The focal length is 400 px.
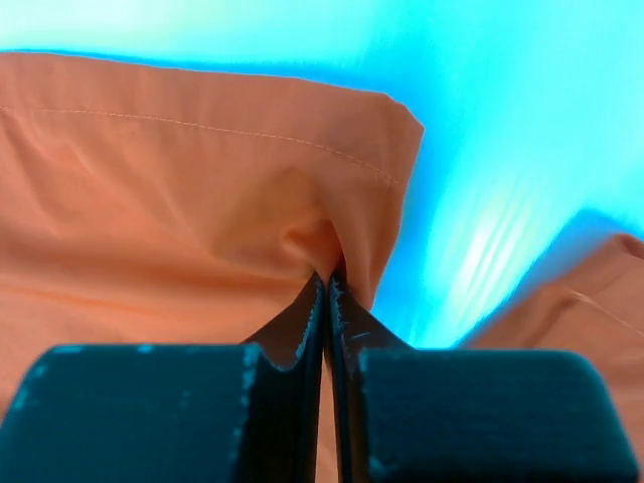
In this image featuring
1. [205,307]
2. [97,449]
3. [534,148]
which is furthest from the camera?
[205,307]

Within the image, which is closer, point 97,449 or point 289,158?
point 97,449

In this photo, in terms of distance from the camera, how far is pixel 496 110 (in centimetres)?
13.8

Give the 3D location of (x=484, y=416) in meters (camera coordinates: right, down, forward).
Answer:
(0.013, 0.015, 0.032)

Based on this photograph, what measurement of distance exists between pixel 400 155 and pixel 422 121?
0.015m

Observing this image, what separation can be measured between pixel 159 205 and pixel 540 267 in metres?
0.169

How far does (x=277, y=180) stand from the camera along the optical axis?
164mm

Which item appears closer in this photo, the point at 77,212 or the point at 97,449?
the point at 97,449

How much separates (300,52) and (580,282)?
14.4 centimetres

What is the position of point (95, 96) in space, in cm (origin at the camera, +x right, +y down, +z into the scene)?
(-10.4, -6.3, 16.8)

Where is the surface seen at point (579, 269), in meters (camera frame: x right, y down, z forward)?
(0.098, 0.012, 0.153)

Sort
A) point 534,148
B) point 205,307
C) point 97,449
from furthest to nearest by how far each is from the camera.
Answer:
point 205,307 > point 534,148 > point 97,449

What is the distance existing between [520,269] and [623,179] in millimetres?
47

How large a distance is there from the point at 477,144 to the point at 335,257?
70mm

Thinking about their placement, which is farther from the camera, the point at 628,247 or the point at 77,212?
the point at 77,212

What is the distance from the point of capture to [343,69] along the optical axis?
0.143 meters

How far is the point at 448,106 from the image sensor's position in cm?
14.0

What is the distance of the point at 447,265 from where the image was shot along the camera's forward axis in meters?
0.160

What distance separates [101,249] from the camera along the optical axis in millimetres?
195

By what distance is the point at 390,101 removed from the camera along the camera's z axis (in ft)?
0.470

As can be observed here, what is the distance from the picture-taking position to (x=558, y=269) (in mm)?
154

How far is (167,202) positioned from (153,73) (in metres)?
0.056

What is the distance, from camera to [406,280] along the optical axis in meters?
0.166
